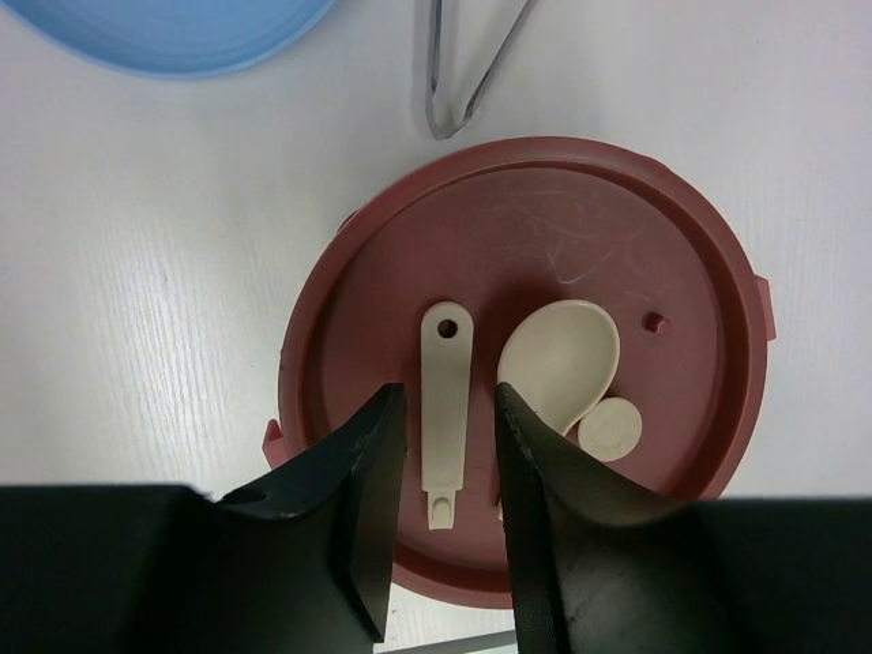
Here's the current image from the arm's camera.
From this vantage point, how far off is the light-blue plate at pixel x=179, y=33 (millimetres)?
261 mm
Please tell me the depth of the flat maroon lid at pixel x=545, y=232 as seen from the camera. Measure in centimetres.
15.1 cm
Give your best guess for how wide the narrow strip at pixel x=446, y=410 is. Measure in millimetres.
13 mm
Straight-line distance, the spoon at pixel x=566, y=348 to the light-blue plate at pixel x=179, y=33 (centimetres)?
25.1 cm
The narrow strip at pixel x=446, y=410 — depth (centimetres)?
15.8 cm
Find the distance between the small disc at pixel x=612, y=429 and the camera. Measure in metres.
0.162 m
